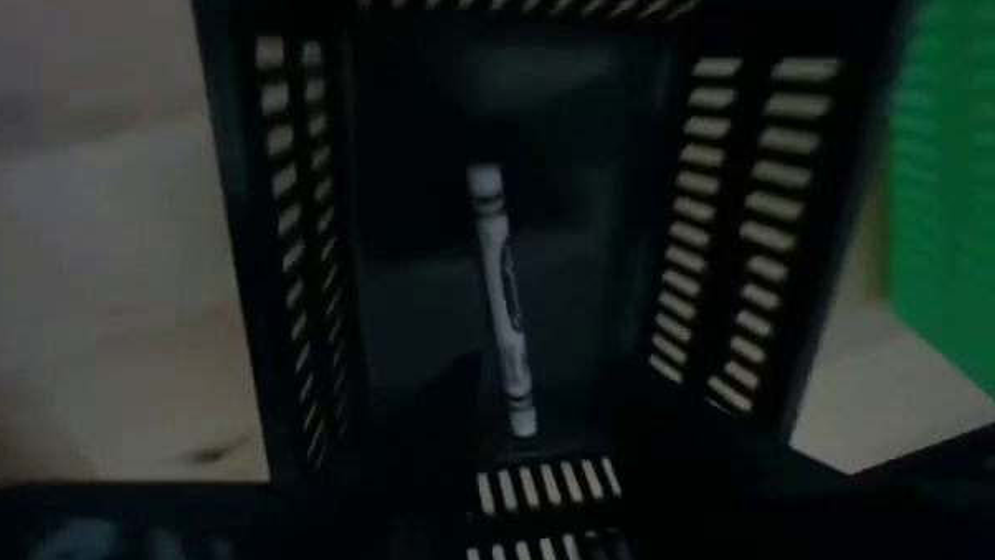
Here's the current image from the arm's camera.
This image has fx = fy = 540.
(1) Which direction and how far sideways to align the fingertips with the black slotted tray at [280, 232]?
[A] right: 47 millimeters [B] left: 47 millimeters
Solution: B
(2) Let me know the depth of the black slotted tray at [280, 232].
[A] 30 millimeters [B] 17 millimeters [C] 92 millimeters [D] 52 millimeters
Solution: C
